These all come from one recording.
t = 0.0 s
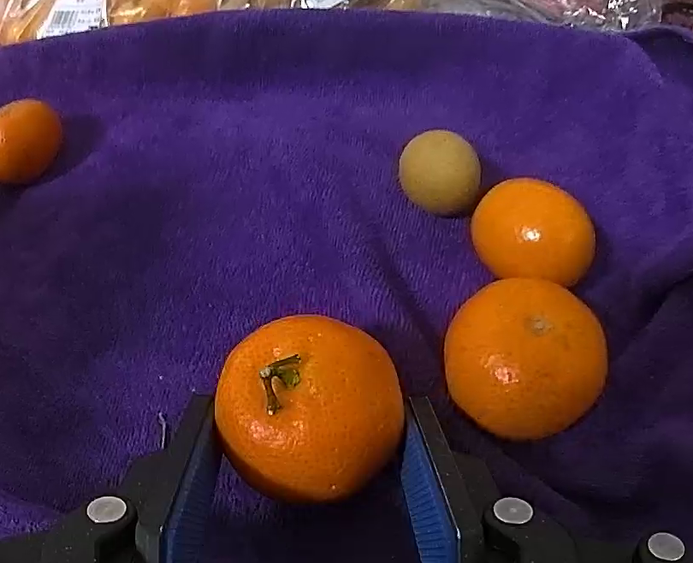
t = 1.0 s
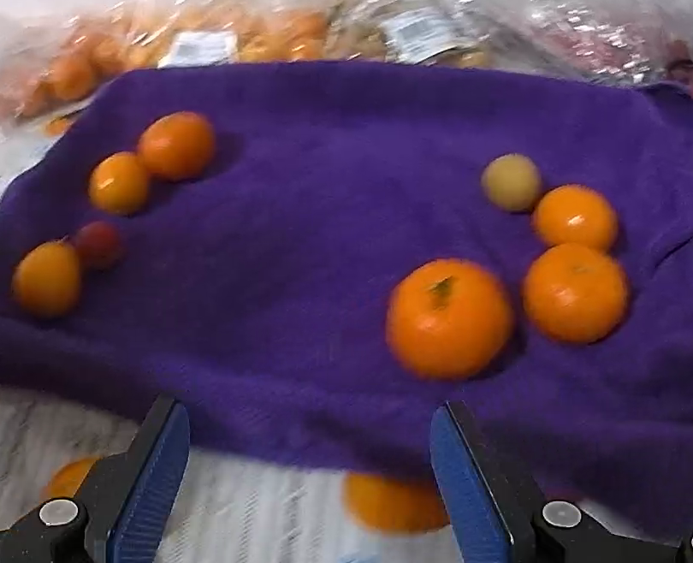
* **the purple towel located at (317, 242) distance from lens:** 24 centimeters.
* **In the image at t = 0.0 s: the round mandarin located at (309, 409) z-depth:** 10 centimeters.
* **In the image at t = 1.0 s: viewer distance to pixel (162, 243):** 25 centimeters.
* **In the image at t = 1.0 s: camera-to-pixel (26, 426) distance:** 19 centimeters.
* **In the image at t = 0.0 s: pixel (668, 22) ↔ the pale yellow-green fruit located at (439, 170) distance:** 15 centimeters.
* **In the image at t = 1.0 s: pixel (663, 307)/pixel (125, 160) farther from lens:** Pixel (125, 160).
